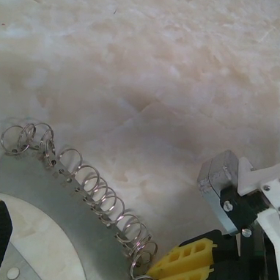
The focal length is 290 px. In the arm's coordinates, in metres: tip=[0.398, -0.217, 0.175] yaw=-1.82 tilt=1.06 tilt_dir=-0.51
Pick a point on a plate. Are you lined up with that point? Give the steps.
Plate: pixel (60, 226)
Spot straight below the gripper: (61, 254)
Error right in the image ≈ -0.005 m
Error up in the image ≈ 0.019 m
Image right, in the arm's axes = (cos(yaw), sin(yaw)) = (cos(-1.82), sin(-1.82)) = (-0.247, -0.969)
Image up, in the arm's axes = (-sin(yaw), cos(yaw)) = (0.969, -0.247)
Move = error right * image right + error up * image up = -0.005 * (-0.247, -0.969) + 0.019 * (0.969, -0.247) = (0.020, 0.000) m
New position = tip + move = (0.398, -0.217) + (0.020, 0.000) = (0.418, -0.217) m
Length of the move = sqrt(0.020^2 + 0.000^2) = 0.02000 m
Lined up (within 0.02 m)? 0.02000 >= 0.02, so no
